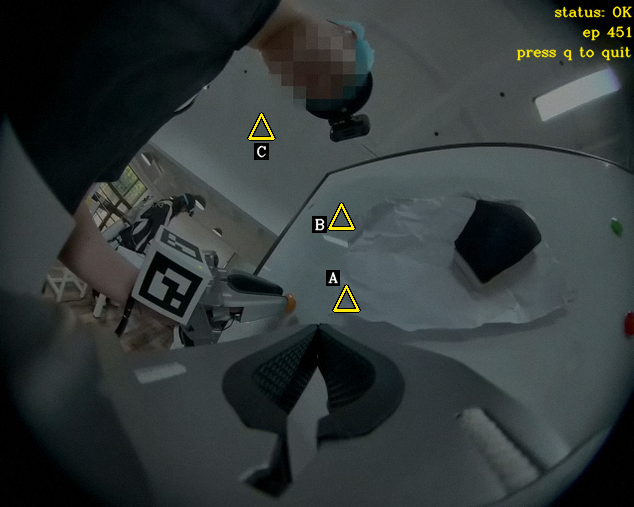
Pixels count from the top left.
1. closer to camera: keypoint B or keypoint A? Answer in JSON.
{"result": "keypoint A"}
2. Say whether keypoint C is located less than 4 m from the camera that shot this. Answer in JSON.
{"result": true}
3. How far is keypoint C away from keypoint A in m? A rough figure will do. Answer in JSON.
{"result_m": 3.58}
